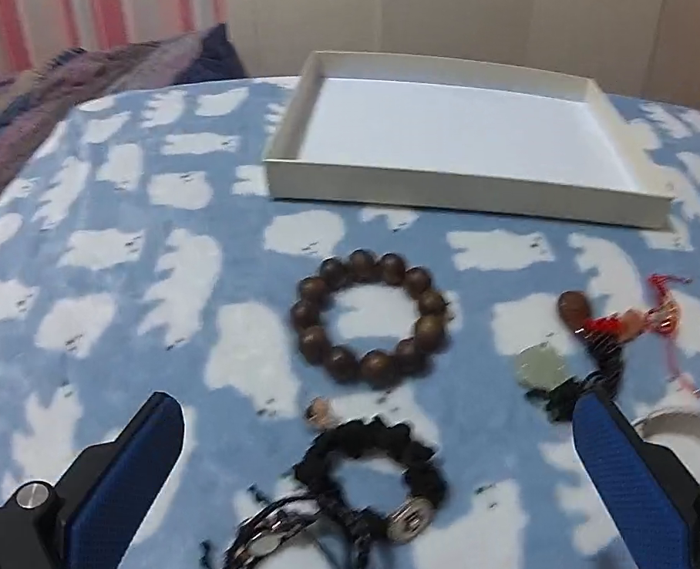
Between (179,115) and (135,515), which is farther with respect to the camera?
(179,115)

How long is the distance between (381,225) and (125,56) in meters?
1.38

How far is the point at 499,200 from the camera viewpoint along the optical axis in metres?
0.34

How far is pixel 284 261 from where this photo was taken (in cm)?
32.1

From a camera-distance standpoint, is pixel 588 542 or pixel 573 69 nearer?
pixel 588 542

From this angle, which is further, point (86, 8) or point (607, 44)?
point (86, 8)

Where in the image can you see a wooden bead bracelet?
(376, 370)

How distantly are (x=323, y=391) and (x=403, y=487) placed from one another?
6.9 cm

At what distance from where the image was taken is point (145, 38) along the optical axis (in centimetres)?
163.0

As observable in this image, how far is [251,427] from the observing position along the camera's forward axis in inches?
9.35

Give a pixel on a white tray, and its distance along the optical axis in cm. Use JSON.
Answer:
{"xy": [453, 185], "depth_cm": 33.8}

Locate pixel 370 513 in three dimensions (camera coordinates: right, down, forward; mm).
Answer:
(8, 101, 193)

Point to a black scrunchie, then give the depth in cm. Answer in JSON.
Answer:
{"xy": [353, 439], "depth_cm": 22.1}

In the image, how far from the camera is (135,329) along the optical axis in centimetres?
27.9

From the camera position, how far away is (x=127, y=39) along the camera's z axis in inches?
63.83

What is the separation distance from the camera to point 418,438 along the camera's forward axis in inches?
9.18

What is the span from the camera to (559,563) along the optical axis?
18.1 cm

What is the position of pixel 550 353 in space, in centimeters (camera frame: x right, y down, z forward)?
(11.7, 4.2, 26.1)

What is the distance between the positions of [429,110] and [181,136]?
0.837 feet

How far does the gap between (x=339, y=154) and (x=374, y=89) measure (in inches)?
5.62

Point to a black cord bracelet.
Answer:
[268, 536]
